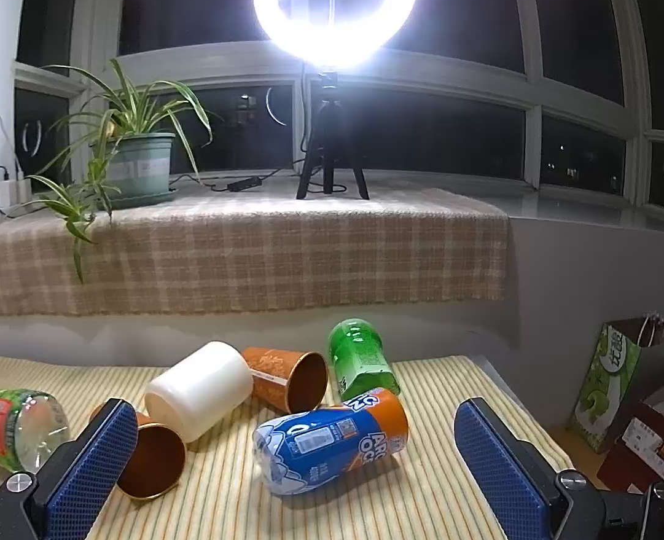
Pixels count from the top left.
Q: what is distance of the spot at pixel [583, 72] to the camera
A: The camera is 1.220 m from the spot at pixel [583, 72].
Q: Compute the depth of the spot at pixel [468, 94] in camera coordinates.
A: It's about 1.210 m away.
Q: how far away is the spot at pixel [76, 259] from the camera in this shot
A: Its depth is about 0.351 m.
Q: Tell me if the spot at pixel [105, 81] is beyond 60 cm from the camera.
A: yes
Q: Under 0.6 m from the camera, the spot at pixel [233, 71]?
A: no
